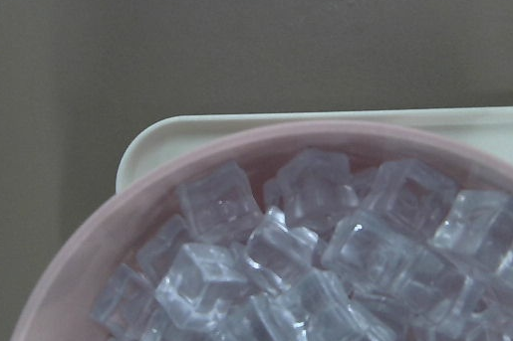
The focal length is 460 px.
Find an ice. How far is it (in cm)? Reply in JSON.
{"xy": [219, 207], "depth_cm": 17.0}
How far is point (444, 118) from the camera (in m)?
0.224
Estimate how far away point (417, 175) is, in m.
0.158
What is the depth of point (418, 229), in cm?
15.7
